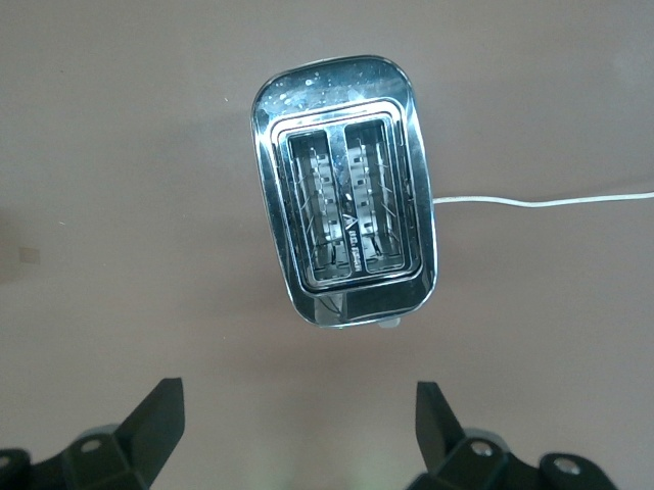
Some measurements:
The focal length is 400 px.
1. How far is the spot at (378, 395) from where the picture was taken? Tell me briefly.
The camera sees the spot at (378, 395) at a depth of 62.1 centimeters.
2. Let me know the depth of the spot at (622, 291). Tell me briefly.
The spot at (622, 291) appears at a camera distance of 58.0 centimeters.
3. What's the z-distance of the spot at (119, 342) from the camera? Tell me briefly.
Relative to the camera, the spot at (119, 342) sits at a depth of 60.0 centimeters.
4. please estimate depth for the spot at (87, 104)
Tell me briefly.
The spot at (87, 104) is at a depth of 52.3 centimeters.
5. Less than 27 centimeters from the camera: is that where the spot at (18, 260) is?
No
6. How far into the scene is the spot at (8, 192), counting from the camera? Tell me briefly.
Relative to the camera, the spot at (8, 192) sits at a depth of 54.9 centimeters.
